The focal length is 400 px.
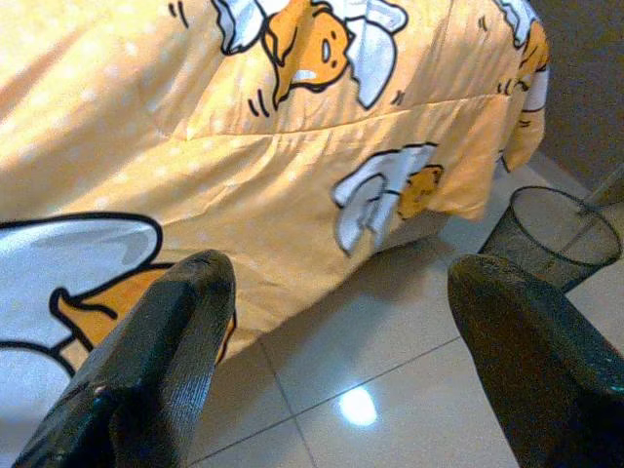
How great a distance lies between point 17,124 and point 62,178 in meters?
0.041

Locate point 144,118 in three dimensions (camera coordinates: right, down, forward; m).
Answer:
(-0.133, -0.088, 0.312)

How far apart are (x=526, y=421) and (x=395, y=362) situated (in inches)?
32.26

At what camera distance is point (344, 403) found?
778mm

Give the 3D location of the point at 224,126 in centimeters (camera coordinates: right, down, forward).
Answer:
(-8.3, -9.7, 37.1)

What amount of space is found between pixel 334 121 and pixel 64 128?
322mm

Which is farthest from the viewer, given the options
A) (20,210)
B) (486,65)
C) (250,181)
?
(486,65)

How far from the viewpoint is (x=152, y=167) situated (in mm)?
313

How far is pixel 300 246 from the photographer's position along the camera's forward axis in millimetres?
499

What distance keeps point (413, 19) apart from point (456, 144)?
0.810 ft

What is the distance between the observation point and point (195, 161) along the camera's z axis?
0.340m

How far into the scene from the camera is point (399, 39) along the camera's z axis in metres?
0.544

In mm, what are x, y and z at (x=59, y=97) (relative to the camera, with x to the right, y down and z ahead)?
(-171, -89, 266)

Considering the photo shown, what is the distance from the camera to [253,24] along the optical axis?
1.327 ft

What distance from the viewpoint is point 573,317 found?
0.070 meters

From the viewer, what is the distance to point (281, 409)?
74.3 centimetres

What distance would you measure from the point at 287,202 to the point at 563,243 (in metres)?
0.808

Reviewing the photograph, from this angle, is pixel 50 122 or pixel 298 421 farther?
pixel 298 421

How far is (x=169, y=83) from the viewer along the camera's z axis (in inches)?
13.03

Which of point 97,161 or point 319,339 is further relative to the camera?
point 319,339

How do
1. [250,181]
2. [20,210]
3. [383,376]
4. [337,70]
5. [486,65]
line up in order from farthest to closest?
1. [383,376]
2. [486,65]
3. [337,70]
4. [250,181]
5. [20,210]

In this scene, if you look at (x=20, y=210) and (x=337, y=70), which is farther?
(x=337, y=70)

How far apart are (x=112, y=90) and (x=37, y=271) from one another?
0.454ft
